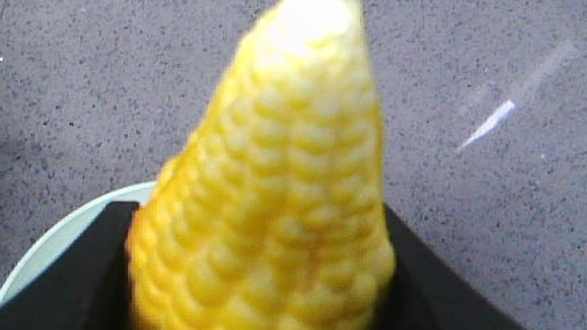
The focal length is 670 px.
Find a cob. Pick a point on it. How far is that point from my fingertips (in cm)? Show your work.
Where the fingertips would meet: at (247, 251), depth ≈ 12.0 cm
Cob: at (260, 253), depth ≈ 8.6 cm
Forward = object depth - fingertip depth = 8.6 - 12.0 = -3.4 cm
Right of the fingertips ≈ 0.2 cm
Down from the fingertips ≈ -0.8 cm
Total distance = sqrt(forward^2 + right^2 + down^2) = sqrt((-3.4)^2 + 0.2^2 + (-0.8)^2) = 3.5 cm
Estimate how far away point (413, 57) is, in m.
0.46
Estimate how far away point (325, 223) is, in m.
0.09
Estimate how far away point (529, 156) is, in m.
0.44
